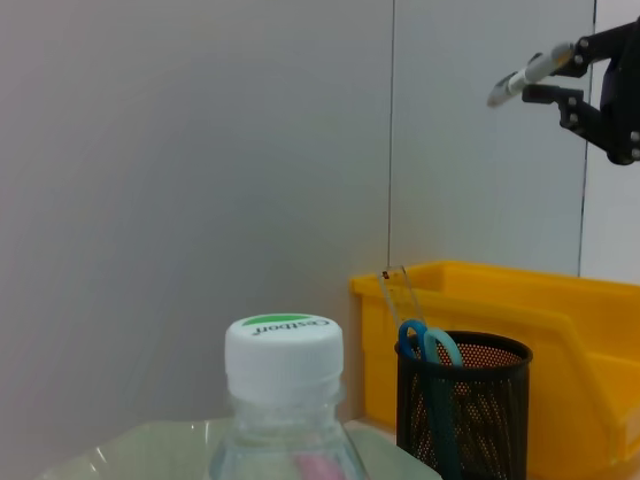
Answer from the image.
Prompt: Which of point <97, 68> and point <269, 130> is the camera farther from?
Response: point <269, 130>

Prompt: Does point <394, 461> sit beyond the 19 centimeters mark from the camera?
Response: yes

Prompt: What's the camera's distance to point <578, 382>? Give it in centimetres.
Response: 44.7 centimeters

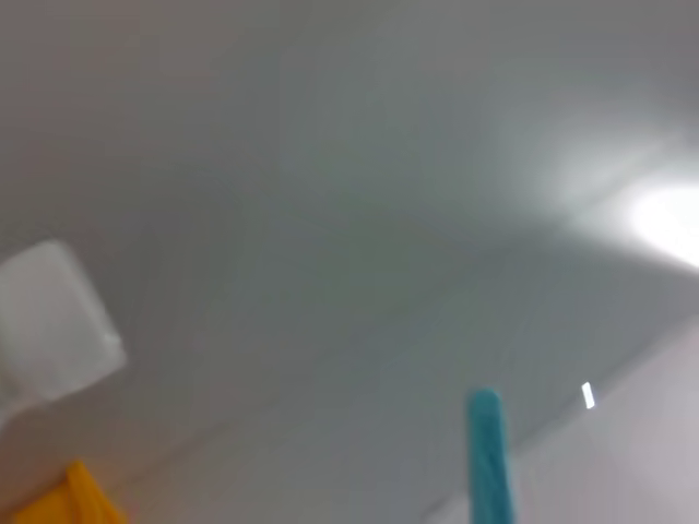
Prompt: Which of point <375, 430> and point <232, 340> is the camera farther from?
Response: point <375, 430>

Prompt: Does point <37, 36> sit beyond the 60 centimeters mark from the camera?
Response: no

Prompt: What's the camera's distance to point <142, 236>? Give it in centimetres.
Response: 41.6 centimeters

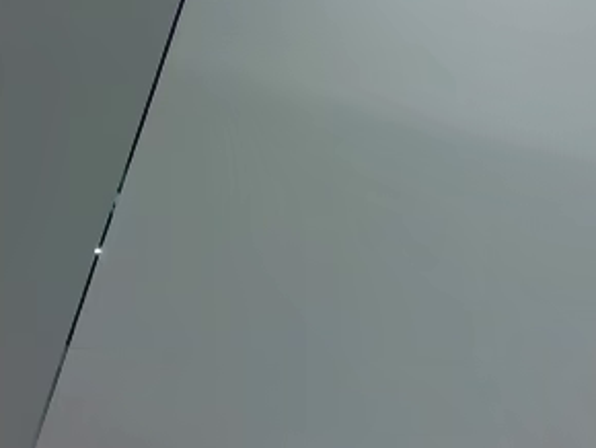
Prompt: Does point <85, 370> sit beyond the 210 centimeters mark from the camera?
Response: no

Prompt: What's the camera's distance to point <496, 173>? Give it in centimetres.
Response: 94.2 centimeters

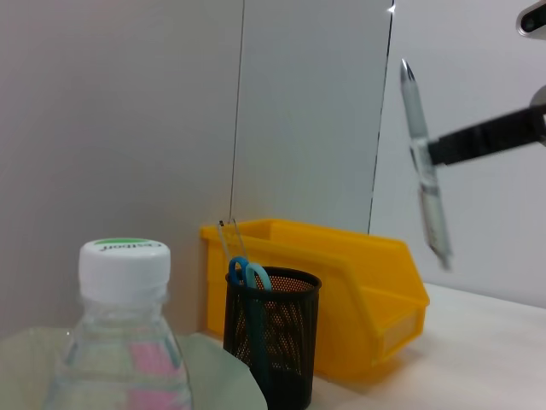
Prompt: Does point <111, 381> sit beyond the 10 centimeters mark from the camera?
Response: yes

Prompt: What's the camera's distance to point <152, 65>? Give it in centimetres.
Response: 48.8 centimeters

